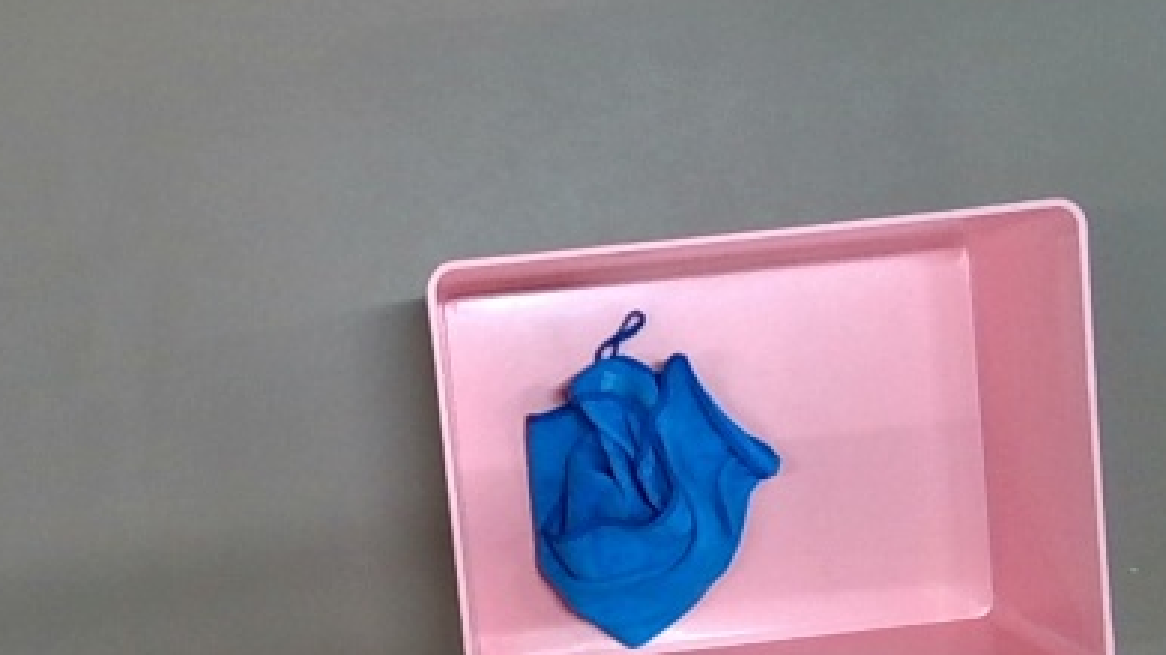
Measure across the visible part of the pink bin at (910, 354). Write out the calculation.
True span ≈ 33.1 cm
Edge pixels: (452, 508), (1097, 441)
Span in pixels = √((1097 − 452)² + (508 − 441)²) = 648 px
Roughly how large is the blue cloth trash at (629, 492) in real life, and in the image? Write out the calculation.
True span ≈ 13.2 cm
Edge pixels: (548, 576), (714, 405)
Span in pixels = √((714 − 548)² + (576 − 405)²) = 238 px
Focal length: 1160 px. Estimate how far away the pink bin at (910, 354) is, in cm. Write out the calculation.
Distance from the camera = focal length × true span ÷ span in pixels = 1160 × 33.1 ÷ 648 = 59.3 cm
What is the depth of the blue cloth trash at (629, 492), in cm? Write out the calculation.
Distance from the camera = focal length × true span ÷ span in pixels = 1160 × 13.2 ÷ 238 = 64.3 cm
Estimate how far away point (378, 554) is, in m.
0.659
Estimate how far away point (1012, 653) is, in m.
0.612
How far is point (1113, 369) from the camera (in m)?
0.650
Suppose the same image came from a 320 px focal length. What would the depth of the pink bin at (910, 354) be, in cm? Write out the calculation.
Distance from the camera = focal length × true span ÷ span in pixels = 320 × 33.1 ÷ 648 = 16.3 cm
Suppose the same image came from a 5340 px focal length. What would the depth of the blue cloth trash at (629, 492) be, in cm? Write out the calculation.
Distance from the camera = focal length × true span ÷ span in pixels = 5340 × 13.2 ÷ 238 = 296.2 cm
